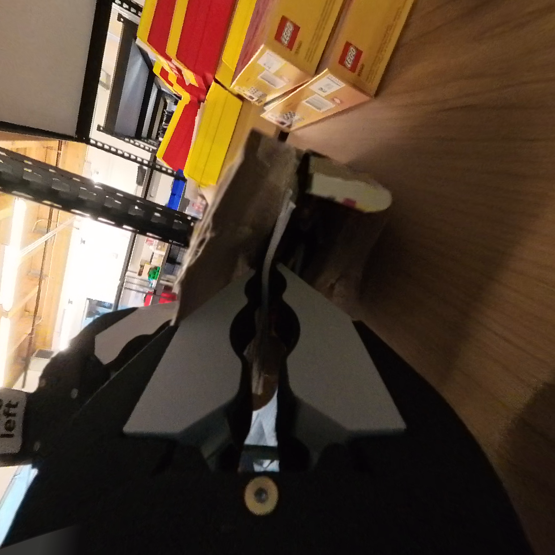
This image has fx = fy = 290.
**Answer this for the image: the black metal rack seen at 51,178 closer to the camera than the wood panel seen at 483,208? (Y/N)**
N.

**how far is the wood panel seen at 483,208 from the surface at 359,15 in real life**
Looks like 7.2 inches.

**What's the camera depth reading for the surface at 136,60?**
83.4 inches, roughly.

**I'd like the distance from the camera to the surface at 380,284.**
7.0 inches from the camera.

